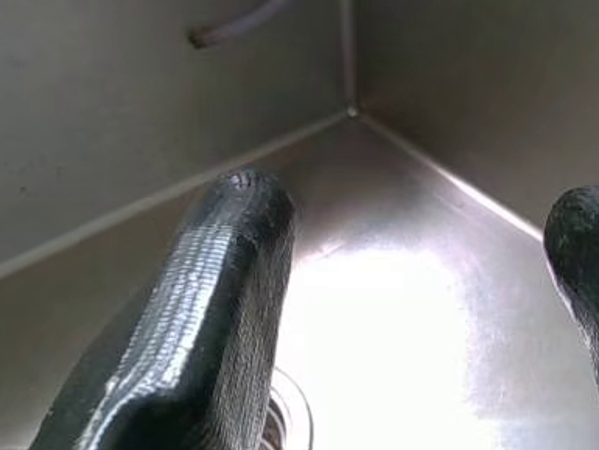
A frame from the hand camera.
1. am i right that point [204, 309] is further from camera than point [251, 70]
Yes or no?
no
2. Estimate how far from the lens point [5, 193] is. I need it in cm. Digits only.
45.2
3. Estimate the distance from the camera to point [327, 14]. I need it in cm. Digits only.
51.5
4. Is the gap between the camera and point [31, 382] smaller than 60 centimeters? Yes or no?
yes
5. Distance of point [238, 150] from the lens? I need it in cm. Digits only.
54.5
